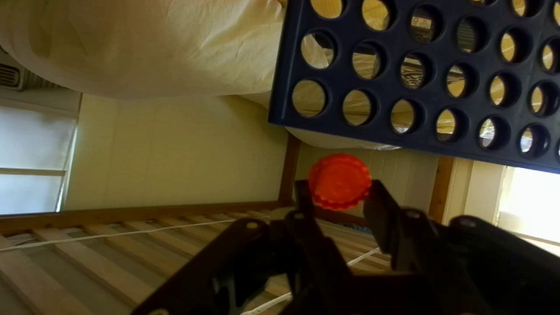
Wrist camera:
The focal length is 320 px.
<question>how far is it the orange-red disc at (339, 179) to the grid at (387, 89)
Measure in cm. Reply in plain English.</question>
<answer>About 9.3 cm.</answer>
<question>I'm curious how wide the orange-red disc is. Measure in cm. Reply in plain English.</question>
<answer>I'd put it at 3.1 cm.</answer>
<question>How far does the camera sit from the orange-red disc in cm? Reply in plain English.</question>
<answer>15.8 cm from the camera.</answer>
